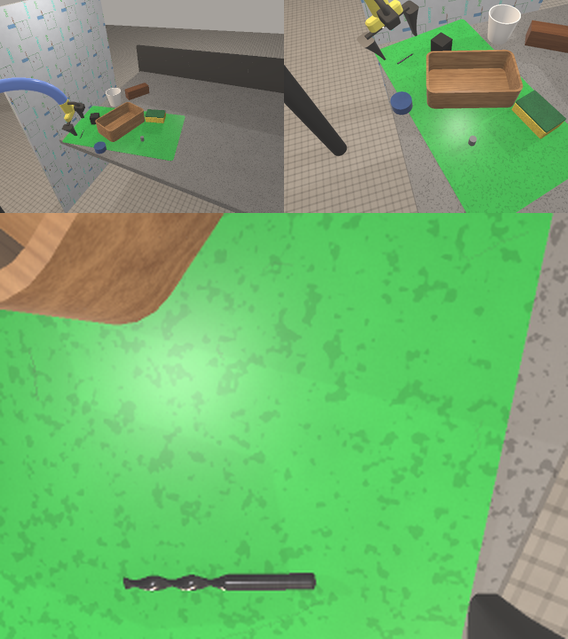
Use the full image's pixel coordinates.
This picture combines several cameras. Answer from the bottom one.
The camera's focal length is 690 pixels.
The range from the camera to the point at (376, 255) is 19.0 cm.
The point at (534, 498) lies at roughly 18.9 cm from the camera.
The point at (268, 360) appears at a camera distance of 19.9 cm.
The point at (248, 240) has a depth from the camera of 19.7 cm.
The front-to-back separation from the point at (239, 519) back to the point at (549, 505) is 79.4 cm.
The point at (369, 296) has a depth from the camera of 19.2 cm.
